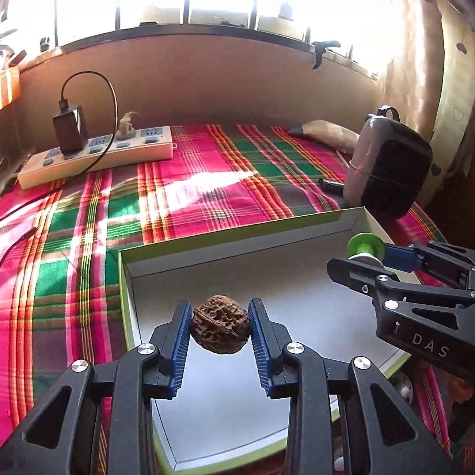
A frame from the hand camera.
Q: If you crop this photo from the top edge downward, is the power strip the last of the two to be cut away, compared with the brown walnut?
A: no
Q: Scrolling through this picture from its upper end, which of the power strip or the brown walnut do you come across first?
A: the power strip
